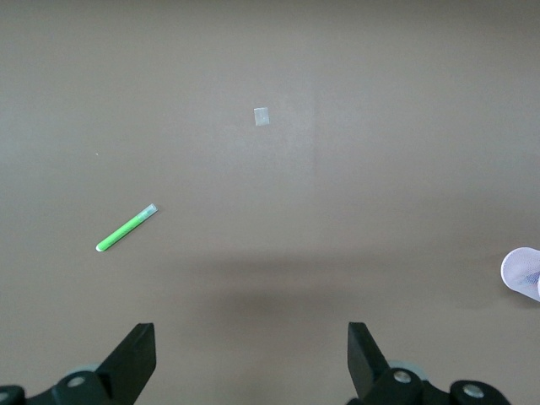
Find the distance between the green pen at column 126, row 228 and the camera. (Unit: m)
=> 0.58 m.
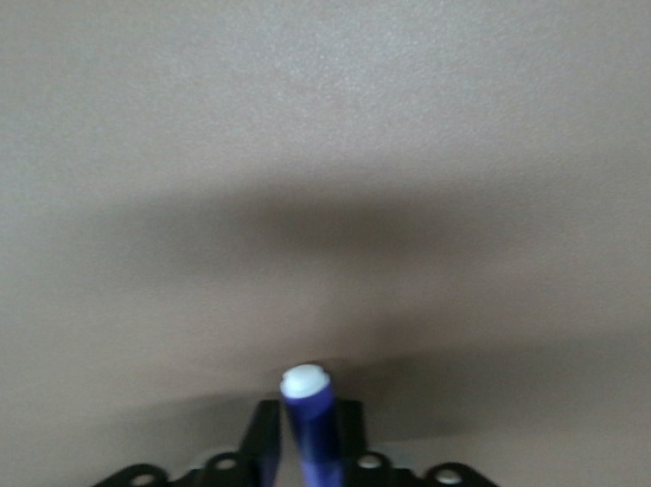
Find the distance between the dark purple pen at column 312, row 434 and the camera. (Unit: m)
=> 0.14 m.
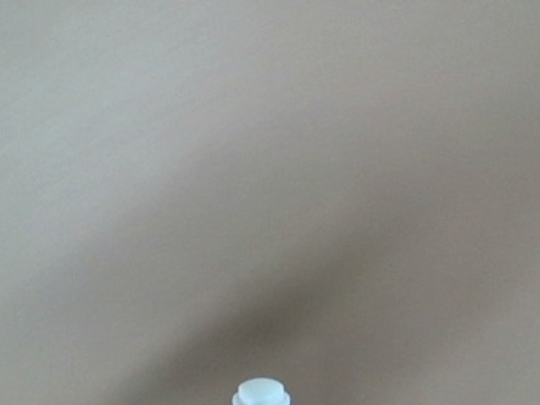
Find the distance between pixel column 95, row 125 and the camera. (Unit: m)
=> 0.27 m.
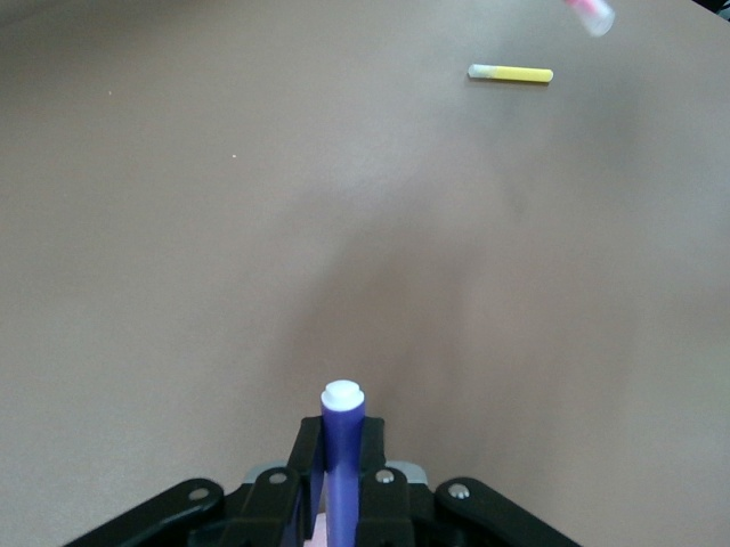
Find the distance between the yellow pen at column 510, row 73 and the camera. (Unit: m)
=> 0.57 m.
